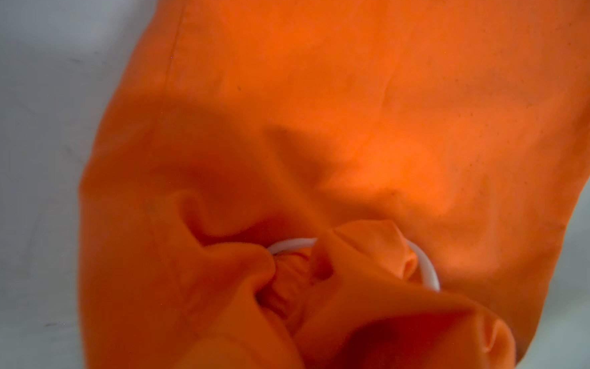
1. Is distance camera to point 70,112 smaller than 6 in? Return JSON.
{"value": true}
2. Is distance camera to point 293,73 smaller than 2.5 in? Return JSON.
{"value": false}
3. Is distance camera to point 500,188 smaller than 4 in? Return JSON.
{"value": false}
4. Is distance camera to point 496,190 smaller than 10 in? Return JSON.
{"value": true}
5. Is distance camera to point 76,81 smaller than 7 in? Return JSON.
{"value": true}
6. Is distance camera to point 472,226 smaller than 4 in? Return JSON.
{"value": false}
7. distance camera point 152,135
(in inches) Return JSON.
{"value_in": 3.1}
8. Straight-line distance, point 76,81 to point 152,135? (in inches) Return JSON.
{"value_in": 1.1}
